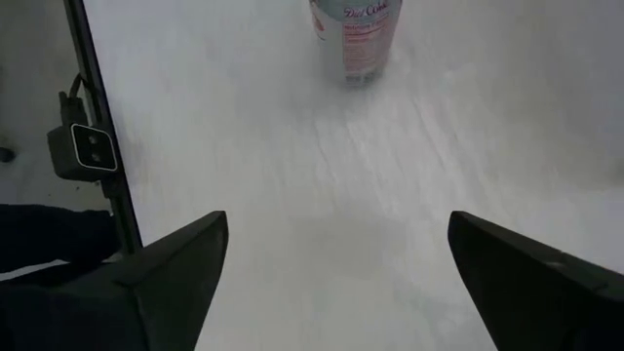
What planar move lines the claw up with the canned beverage, no forward motion? I need it in centimetres. Answer in a sentence.
1.7 centimeters to the right and 7.6 centimeters up should do it.

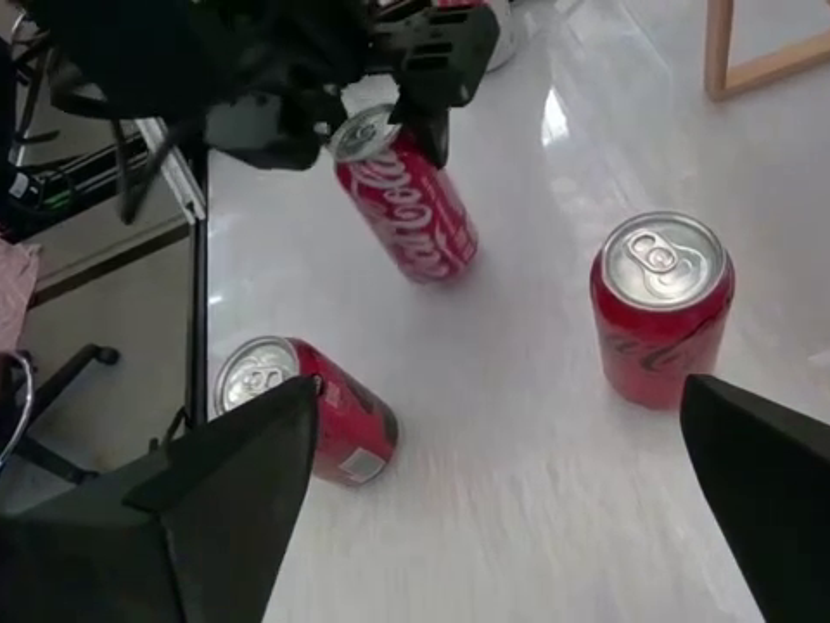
What planar move lines the claw up with the can at (403,192), no forward motion? I need it in centimetres. Answer in a sentence.
3.8 centimeters to the left and 0.5 centimeters up should do it.

